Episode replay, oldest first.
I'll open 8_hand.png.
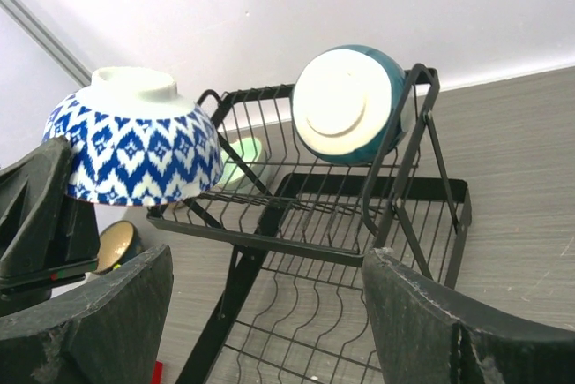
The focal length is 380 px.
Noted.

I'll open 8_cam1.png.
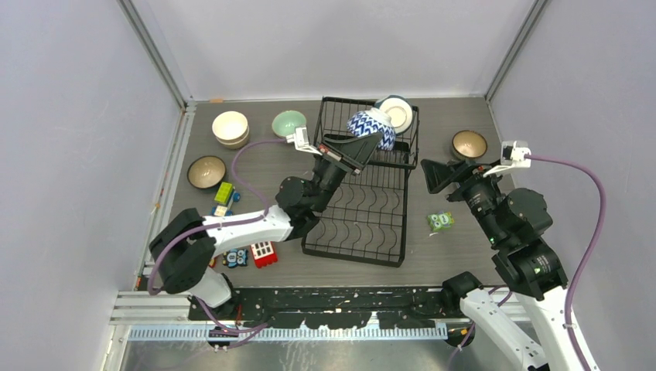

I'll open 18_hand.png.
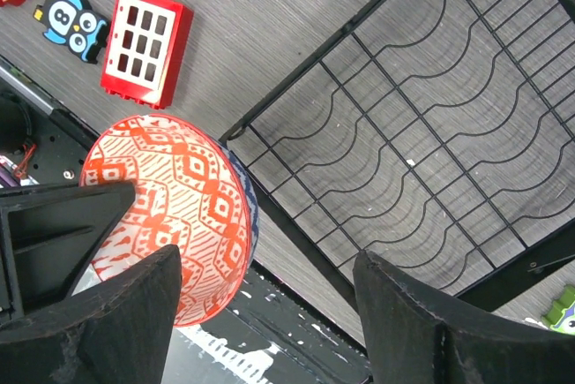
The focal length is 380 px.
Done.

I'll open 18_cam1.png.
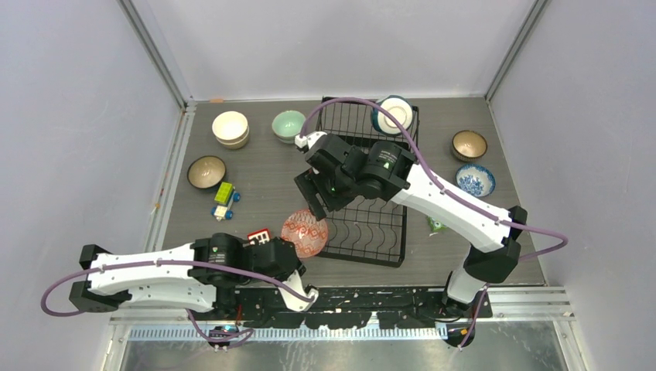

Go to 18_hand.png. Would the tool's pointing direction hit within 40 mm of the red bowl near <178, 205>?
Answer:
no
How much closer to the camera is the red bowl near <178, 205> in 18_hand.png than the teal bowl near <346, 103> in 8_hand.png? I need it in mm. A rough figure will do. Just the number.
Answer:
72
